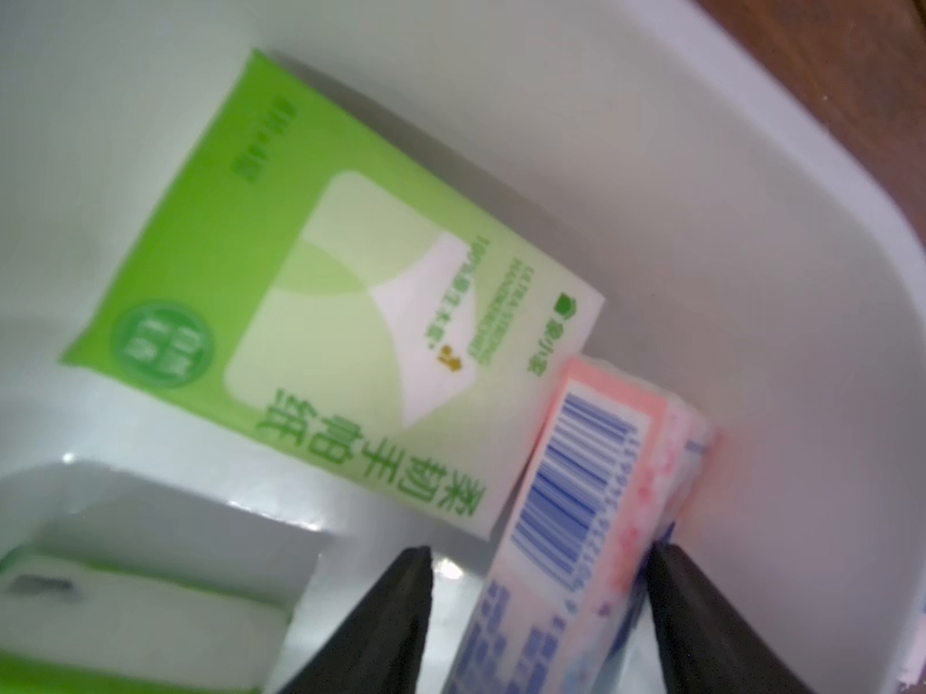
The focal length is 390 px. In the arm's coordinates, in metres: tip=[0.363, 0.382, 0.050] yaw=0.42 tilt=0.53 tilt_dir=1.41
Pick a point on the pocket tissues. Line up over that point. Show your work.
Pocket tissues: pixel (323, 288)
Spot straight below the gripper: (542, 573)
Offset right in the picture ≈ -0.047 m
Offset up in the picture ≈ 0.062 m
Picture right, in the arm's axes = (cos(yaw), sin(yaw)) = (cos(0.42), sin(0.42)) = (0.913, 0.408)
Picture up, in the arm's axes = (-sin(yaw), cos(yaw)) = (-0.408, 0.913)
Move = offset right × picture right + offset up × picture up = -0.047 × (0.913, 0.408) + 0.062 × (-0.408, 0.913) = (-0.068, 0.037) m
Target = tip + move = (0.363, 0.382) + (-0.068, 0.037) = (0.295, 0.419) m
Distance to move = √((-0.068)² + 0.037²) = 0.077 m
Lined up to begin with (within 0.02 m)? 0.077 ≥ 0.02, so no
